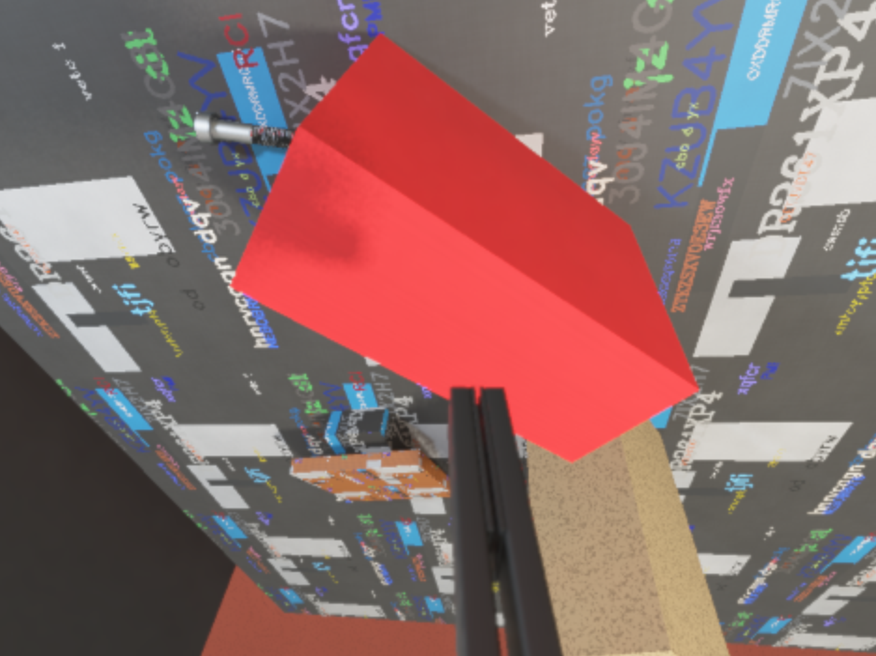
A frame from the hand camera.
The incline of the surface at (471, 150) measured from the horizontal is 90°.
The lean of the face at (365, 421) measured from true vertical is 0°.
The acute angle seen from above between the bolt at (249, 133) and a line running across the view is 6°.
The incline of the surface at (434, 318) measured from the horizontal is 0°.
